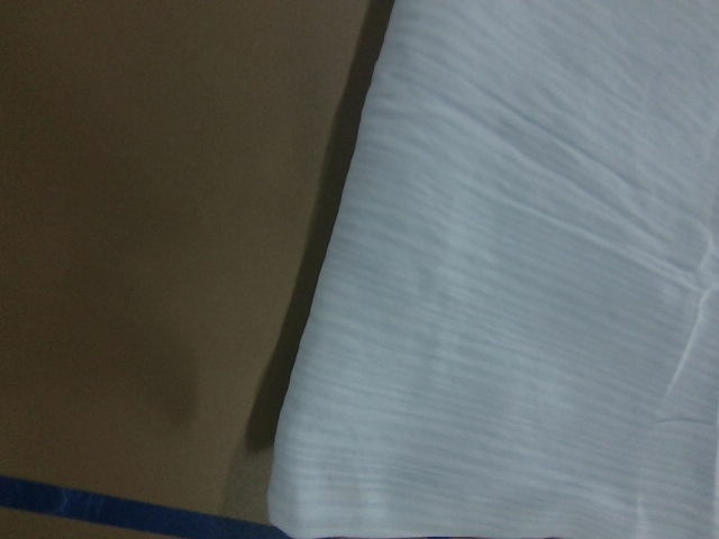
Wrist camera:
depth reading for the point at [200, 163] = 16.7 cm.
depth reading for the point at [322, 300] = 17.7 cm.
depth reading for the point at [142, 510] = 17.2 cm.
